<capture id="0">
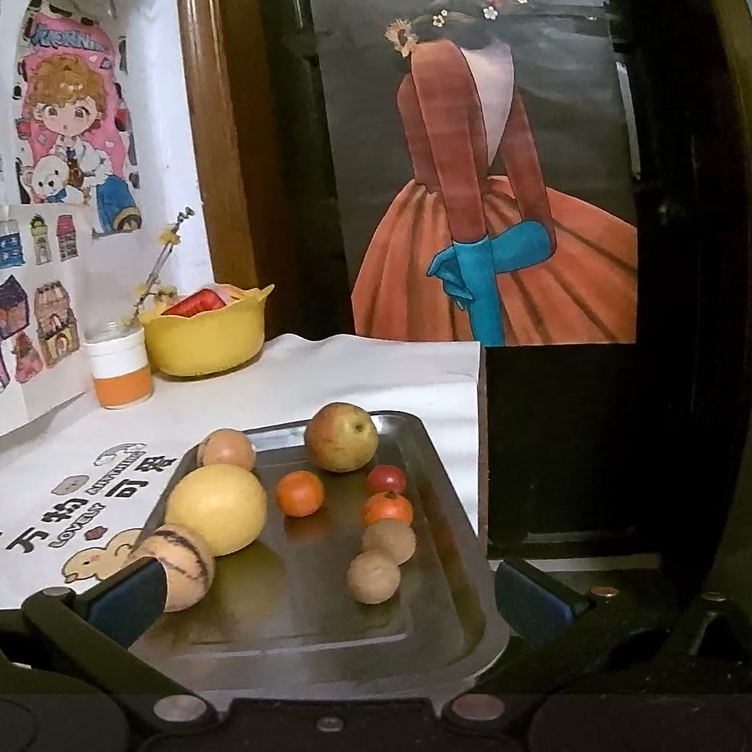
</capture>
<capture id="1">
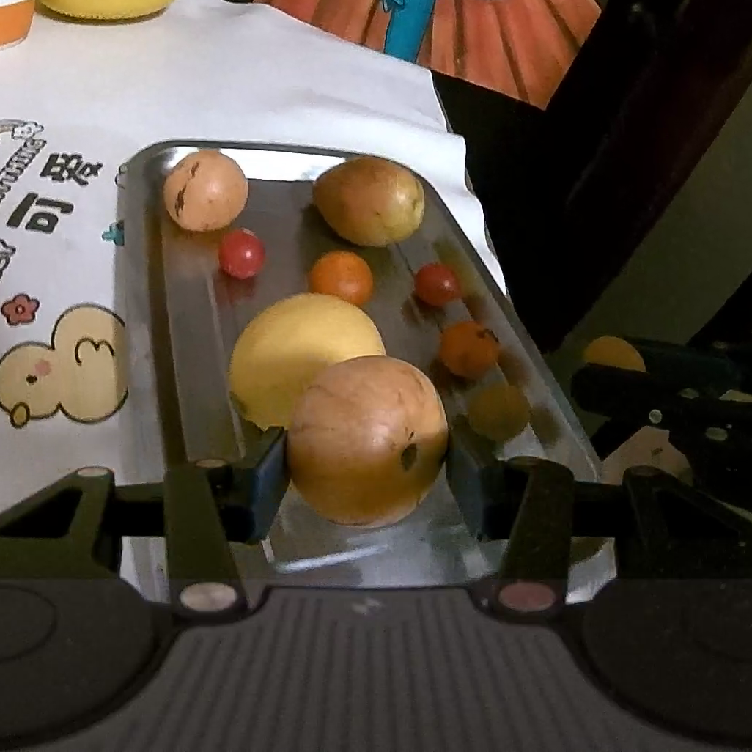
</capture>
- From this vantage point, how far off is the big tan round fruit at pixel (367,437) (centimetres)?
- Looking through the camera, the big tan round fruit at pixel (367,437) is about 13cm away.
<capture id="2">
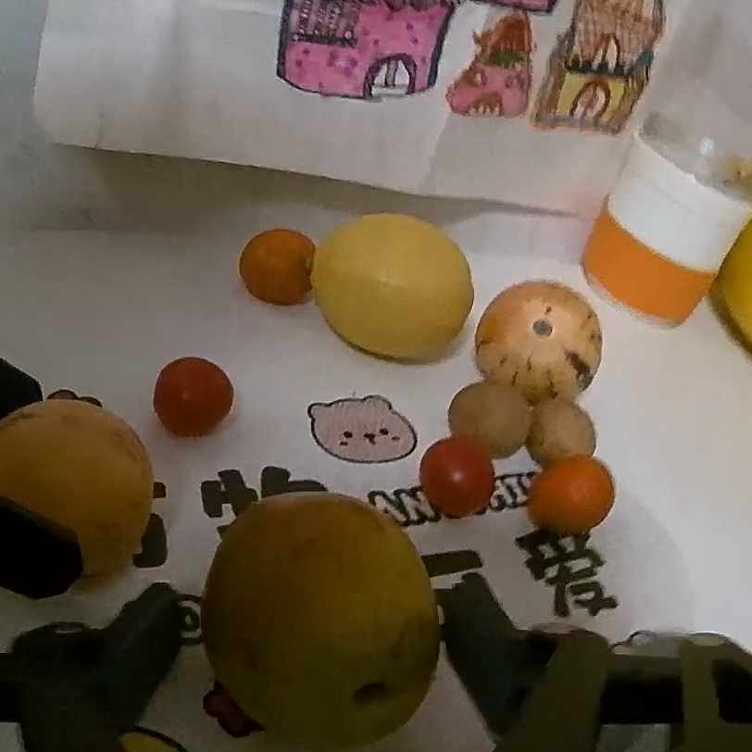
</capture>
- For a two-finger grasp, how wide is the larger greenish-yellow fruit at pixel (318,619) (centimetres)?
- The span of the larger greenish-yellow fruit at pixel (318,619) from edge to edge is 5cm.
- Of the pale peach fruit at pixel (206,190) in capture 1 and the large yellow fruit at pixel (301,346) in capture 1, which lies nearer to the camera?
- Checking the pale peach fruit at pixel (206,190) in capture 1 against the large yellow fruit at pixel (301,346) in capture 1, the one with less depth is the large yellow fruit.
